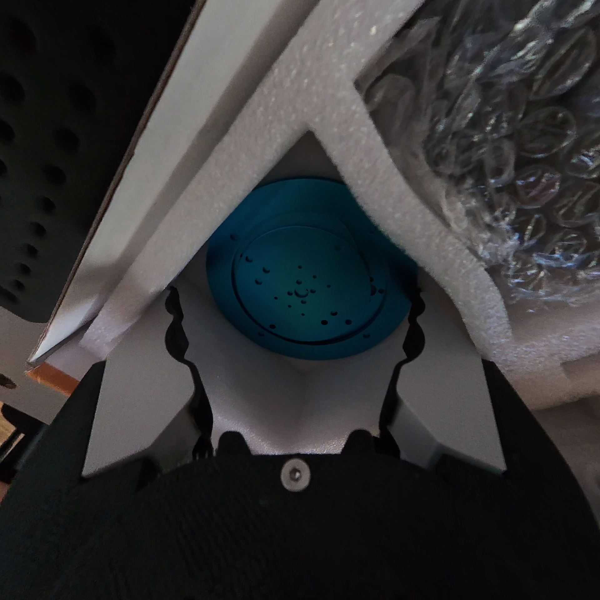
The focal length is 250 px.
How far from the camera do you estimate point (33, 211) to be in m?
0.136

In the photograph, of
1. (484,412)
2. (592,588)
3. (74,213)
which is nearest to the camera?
(592,588)

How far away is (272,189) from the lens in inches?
4.69

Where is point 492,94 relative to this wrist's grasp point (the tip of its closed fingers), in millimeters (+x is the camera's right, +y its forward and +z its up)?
(38, -105, 26)

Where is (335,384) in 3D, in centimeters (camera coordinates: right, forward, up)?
(2.4, 17.2, -5.8)

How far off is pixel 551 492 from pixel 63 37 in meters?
0.194

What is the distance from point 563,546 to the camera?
0.145ft

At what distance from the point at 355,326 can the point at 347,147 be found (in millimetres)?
120

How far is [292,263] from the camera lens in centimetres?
14.0

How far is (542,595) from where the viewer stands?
0.038m

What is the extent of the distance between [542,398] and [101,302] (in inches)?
6.54

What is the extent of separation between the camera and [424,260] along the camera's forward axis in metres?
0.068

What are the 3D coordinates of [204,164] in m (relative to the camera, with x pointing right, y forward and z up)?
(-0.023, 0.061, 0.033)

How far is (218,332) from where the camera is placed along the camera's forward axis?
6.59 inches

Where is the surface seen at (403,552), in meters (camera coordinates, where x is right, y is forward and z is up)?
(0.017, 0.041, -0.041)

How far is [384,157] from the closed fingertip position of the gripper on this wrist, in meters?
0.101

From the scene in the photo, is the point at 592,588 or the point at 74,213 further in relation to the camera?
the point at 74,213

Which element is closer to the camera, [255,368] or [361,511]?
[361,511]

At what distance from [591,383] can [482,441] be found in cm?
5.8

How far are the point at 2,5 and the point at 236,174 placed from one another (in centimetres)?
11.7

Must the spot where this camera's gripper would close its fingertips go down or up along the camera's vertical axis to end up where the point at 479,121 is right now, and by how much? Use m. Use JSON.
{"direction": "up", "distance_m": 0.023}

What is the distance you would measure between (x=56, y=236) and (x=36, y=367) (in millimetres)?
81

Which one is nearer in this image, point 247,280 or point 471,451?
point 471,451

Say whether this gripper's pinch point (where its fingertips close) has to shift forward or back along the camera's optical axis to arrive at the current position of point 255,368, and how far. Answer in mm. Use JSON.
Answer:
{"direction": "forward", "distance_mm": 21}

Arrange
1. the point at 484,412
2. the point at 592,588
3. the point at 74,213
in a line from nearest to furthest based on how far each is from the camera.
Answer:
the point at 592,588 → the point at 484,412 → the point at 74,213

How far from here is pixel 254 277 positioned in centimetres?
14.8

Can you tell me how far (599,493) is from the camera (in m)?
0.097
